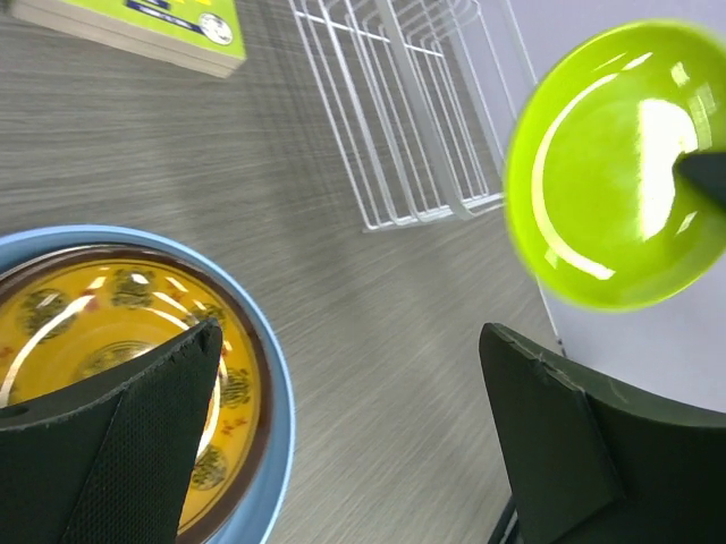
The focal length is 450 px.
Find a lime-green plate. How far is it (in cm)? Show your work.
Pixel: (616, 235)
Opposite edges: (615, 30), (615, 309)
Apparent span = 309 - 30 = 279 px
Actual span ≈ 14.5 cm
Depth = focal length × actual span / apparent span = 450 × 14.5 / 279 = 23.4 cm
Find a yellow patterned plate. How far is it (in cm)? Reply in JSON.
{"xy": [84, 308], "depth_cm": 20.8}
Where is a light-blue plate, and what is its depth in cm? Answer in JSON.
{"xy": [251, 524], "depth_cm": 23.9}
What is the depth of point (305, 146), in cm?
37.6
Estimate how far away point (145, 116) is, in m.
0.275
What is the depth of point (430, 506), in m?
0.382
